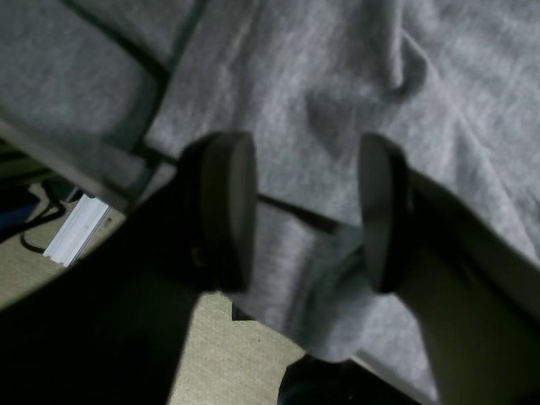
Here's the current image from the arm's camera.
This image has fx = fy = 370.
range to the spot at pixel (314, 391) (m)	1.001
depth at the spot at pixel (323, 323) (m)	0.219
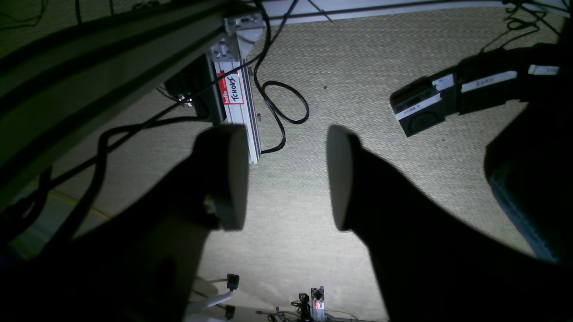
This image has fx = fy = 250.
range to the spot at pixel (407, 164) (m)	0.746
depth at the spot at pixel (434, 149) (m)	0.709
